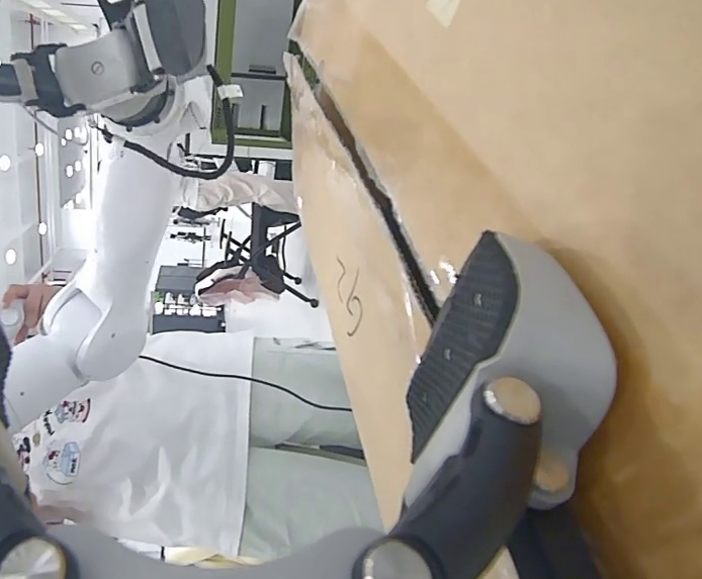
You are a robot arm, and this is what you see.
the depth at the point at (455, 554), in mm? 67mm
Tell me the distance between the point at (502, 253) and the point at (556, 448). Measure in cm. 3.5cm
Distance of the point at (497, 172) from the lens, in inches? 4.9in
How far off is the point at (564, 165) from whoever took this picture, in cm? 10.6cm
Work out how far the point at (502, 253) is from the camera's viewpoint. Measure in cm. 9.9cm
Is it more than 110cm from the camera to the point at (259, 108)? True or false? true
